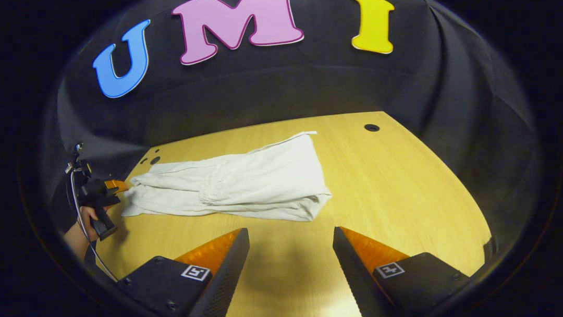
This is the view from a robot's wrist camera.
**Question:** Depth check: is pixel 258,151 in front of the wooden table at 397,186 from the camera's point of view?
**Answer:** no

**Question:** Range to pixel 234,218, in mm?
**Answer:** approximately 323 mm

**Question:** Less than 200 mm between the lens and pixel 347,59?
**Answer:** no

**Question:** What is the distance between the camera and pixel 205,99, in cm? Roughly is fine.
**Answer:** approximately 50 cm

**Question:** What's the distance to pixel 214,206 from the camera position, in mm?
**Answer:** approximately 335 mm

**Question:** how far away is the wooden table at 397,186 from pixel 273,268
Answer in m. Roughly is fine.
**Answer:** approximately 0.32 m

